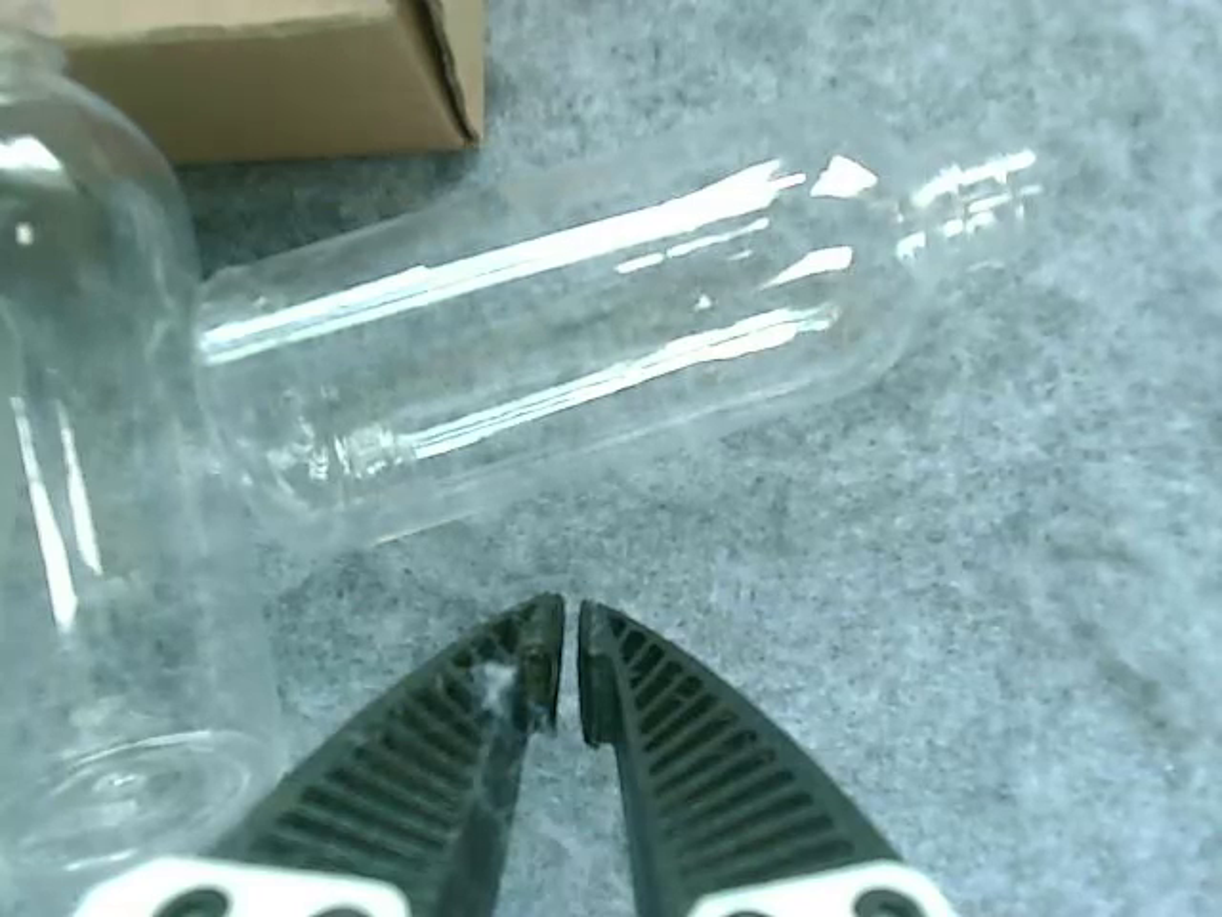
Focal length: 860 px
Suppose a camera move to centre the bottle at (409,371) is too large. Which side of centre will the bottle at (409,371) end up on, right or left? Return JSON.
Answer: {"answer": "right"}
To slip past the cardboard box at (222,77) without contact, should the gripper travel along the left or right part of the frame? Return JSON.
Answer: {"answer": "right"}
